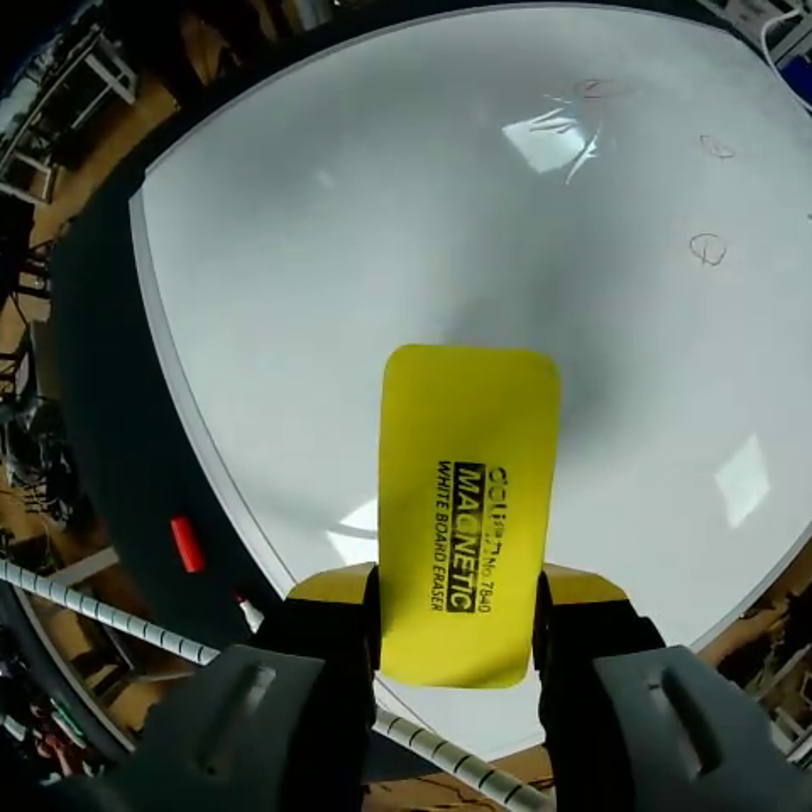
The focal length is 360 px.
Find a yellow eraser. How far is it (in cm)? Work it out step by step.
Location: (469, 413)
Edges: (379, 513), (547, 521)
Size in pixels = sqrt((547 - 379)^2 + (521 - 513)^2) = 168 px
True size: about 4.3 cm
Distance = focal length * true size / size in pixels = 360 * 4.3 / 168 = 9.2 cm
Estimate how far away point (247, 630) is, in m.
0.19
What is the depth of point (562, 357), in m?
0.18
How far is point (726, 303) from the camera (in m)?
0.18
